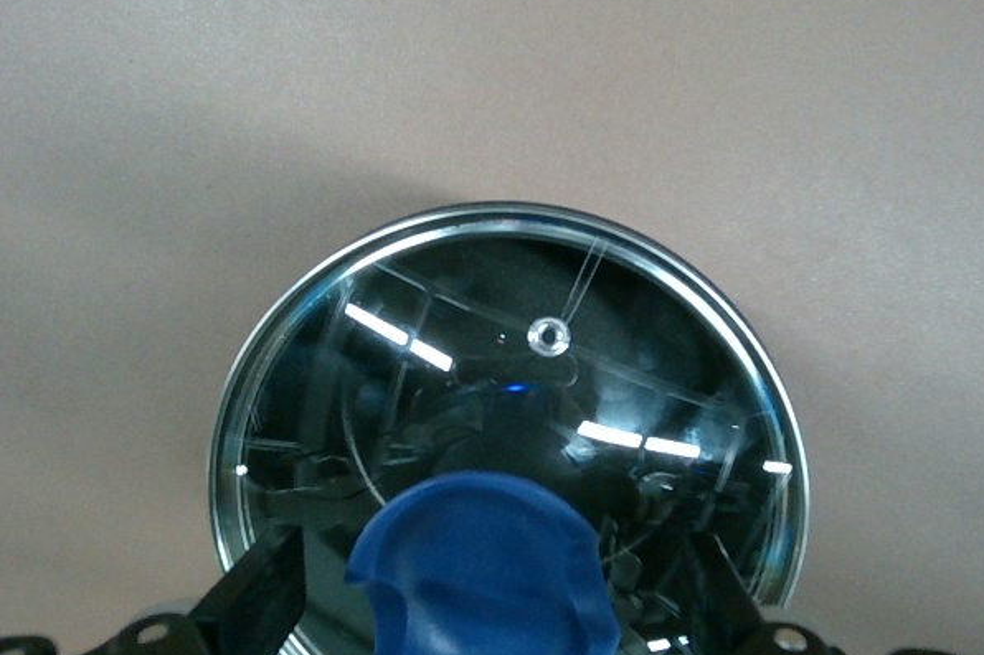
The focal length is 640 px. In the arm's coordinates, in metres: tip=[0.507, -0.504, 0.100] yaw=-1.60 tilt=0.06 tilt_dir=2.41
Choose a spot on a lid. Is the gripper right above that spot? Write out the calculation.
Lid: pixel (496, 368)
Spot straight below the gripper: (493, 567)
Gap right in the picture ≈ -0.003 m
Gap up in the picture ≈ 0.042 m
Picture right, in the arm's axes = (cos(yaw), sin(yaw)) = (cos(-1.60), sin(-1.60)) = (-0.029, -1.000)
Picture up, in the arm's axes = (-sin(yaw), cos(yaw)) = (1.000, -0.029)
Move = gap right × picture right + gap up × picture up = -0.003 × (-0.029, -1.000) + 0.042 × (1.000, -0.029) = (0.042, 0.002) m
New position = tip + move = (0.507, -0.504) + (0.042, 0.002) = (0.549, -0.502) m
Length of the move = √(0.042² + 0.002²) = 0.042 m
Lined up (within 0.02 m)? 0.042 ≥ 0.02, so no
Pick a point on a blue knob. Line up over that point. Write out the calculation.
Blue knob: pixel (484, 593)
Spot straight below the gripper: (493, 567)
Gap right in the picture ≈ 0.002 m
Gap up in the picture ≈ 0.009 m, after correcting for the viewing angle (in raw pixels, the point is below the landing spot)
Picture right, in the arm's axes = (cos(yaw), sin(yaw)) = (cos(-1.60), sin(-1.60)) = (-0.029, -1.000)
Picture up, in the arm's axes = (-sin(yaw), cos(yaw)) = (1.000, -0.029)
Move = gap right × picture right + gap up × picture up = 0.002 × (-0.029, -1.000) + 0.009 × (1.000, -0.029) = (0.009, -0.002) m
New position = tip + move = (0.507, -0.504) + (0.009, -0.002) = (0.516, -0.506) m
Length of the move = √(0.009² + (-0.002)²) = 0.009 m
Lined up to begin with (within 0.02 m)? 0.009 < 0.02, so yes
